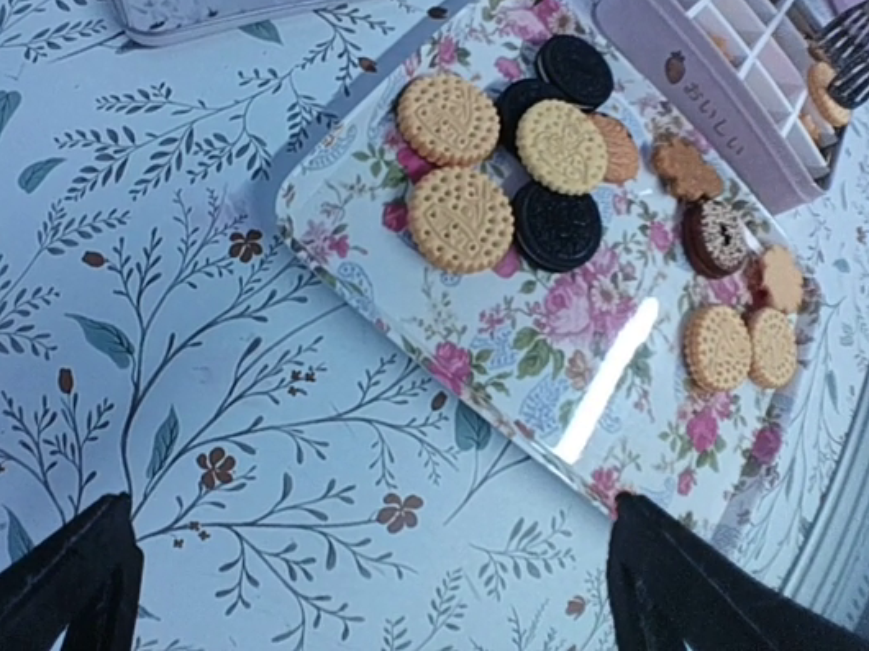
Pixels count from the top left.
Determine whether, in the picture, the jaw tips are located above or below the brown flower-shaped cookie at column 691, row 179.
below
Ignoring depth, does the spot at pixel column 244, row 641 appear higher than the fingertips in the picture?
no
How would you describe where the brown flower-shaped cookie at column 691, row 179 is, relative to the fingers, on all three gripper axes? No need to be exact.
right by 18cm, then up by 0cm, then forward by 21cm
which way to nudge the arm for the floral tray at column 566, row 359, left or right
right
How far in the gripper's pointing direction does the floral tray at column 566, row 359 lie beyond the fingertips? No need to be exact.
14cm
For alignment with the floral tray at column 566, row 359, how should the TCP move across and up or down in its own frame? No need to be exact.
right by 9cm, then down by 6cm
